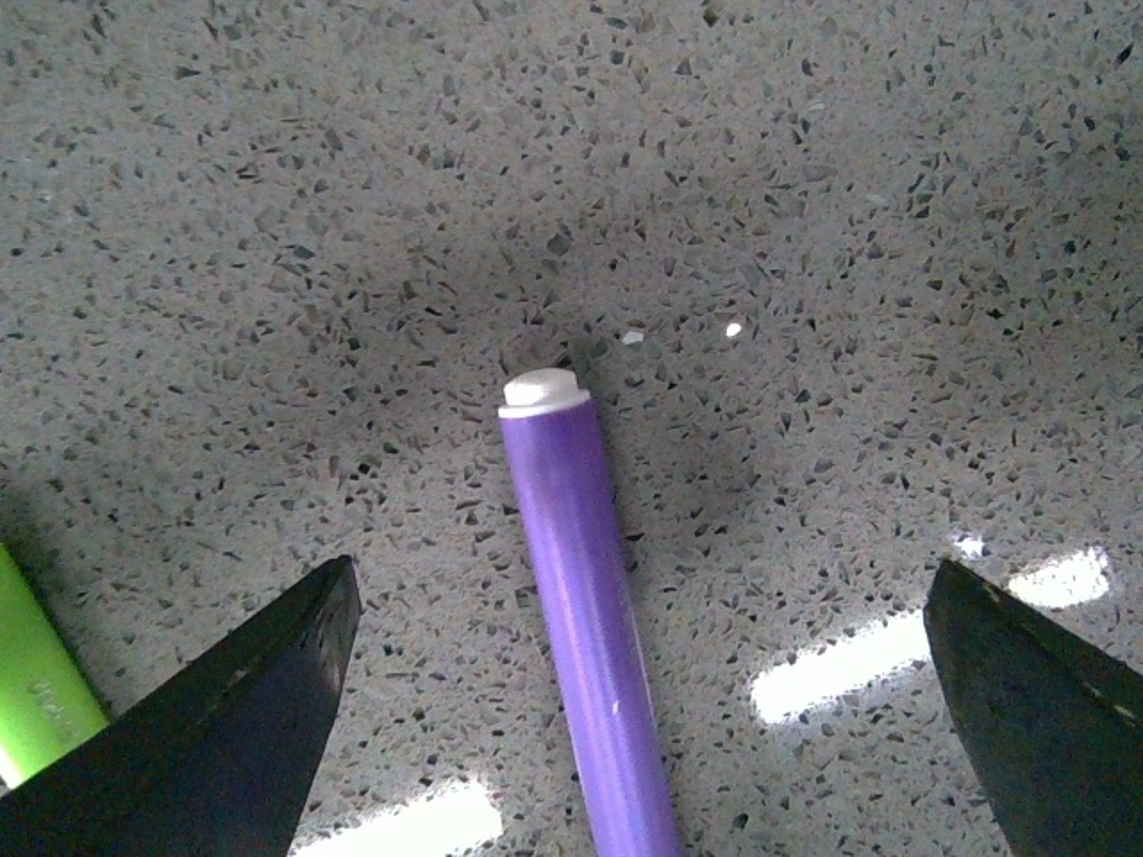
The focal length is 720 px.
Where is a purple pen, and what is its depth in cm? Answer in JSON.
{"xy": [586, 607], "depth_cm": 11.9}
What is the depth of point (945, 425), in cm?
12.9
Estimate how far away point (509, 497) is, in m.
0.127
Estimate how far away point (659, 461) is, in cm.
12.8
